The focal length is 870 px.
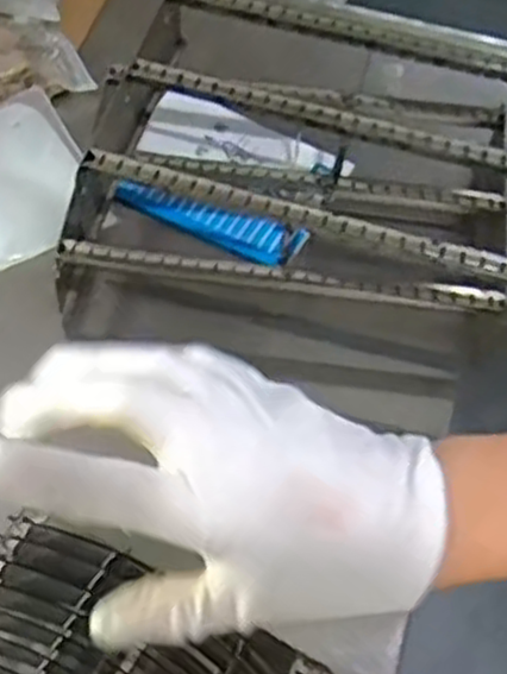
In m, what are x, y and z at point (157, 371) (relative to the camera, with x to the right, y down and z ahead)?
(-0.034, 0.012, 0.308)

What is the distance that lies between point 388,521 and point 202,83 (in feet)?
1.275

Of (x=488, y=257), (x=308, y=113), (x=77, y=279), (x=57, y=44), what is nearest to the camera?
(x=488, y=257)

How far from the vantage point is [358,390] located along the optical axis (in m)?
0.687

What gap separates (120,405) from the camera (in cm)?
30.2

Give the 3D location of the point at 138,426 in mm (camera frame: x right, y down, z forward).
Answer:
(-40, 31, 301)

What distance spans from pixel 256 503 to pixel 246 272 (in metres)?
0.315

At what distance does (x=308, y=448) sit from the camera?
0.315 metres

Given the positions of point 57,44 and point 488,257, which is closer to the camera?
point 488,257

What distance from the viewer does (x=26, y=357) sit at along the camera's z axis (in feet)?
2.060

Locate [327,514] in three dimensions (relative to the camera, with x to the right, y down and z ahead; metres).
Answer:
(0.026, 0.063, 0.306)

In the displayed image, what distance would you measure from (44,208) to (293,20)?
0.234 m

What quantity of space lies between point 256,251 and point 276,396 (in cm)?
36.9

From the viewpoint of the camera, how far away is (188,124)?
29.67 inches

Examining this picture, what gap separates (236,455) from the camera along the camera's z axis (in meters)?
0.303

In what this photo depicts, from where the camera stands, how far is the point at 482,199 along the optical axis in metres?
0.652

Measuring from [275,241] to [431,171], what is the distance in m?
0.130

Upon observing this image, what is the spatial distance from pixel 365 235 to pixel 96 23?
42.2cm

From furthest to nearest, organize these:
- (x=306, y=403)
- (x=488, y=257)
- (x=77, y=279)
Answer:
(x=77, y=279) → (x=488, y=257) → (x=306, y=403)

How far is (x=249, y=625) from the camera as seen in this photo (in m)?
0.313

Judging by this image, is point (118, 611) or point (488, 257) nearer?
point (118, 611)

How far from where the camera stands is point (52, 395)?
0.308m

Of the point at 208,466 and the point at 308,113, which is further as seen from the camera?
the point at 308,113
